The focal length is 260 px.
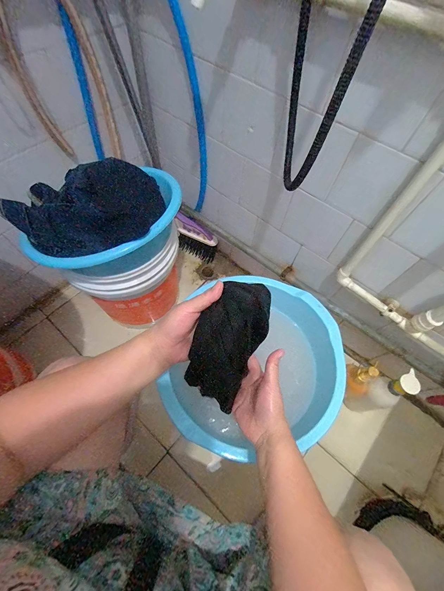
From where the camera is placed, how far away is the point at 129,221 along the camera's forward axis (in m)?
0.641

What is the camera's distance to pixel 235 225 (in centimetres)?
85.0

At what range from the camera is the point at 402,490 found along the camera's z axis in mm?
735

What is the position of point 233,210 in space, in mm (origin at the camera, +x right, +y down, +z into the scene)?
(35, -268, 813)

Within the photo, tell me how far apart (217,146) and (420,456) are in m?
1.066

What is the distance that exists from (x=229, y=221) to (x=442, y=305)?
59.9 cm

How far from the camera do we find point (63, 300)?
924 millimetres

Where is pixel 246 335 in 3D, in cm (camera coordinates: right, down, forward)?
(3.6, 5.9, 37.8)

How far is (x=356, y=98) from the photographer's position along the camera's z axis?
0.409m

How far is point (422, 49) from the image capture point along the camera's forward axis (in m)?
0.330

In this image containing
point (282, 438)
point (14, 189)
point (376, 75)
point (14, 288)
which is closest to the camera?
point (282, 438)

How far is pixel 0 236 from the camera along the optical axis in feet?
2.255

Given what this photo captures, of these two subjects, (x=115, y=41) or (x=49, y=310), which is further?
(x=49, y=310)

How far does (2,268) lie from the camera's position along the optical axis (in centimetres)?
71.9

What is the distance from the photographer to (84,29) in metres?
0.516

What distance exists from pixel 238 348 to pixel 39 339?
82.3 centimetres

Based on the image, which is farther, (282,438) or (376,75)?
(376,75)

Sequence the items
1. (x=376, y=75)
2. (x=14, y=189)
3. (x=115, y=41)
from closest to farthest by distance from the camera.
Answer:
(x=376, y=75) → (x=115, y=41) → (x=14, y=189)

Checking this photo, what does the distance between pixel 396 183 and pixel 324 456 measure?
2.468ft

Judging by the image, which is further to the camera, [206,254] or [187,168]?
[206,254]

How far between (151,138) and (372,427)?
3.591ft

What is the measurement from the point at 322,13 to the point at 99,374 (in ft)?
1.849

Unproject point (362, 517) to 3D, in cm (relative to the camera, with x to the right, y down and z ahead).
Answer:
(37.9, 59.7, 69.5)
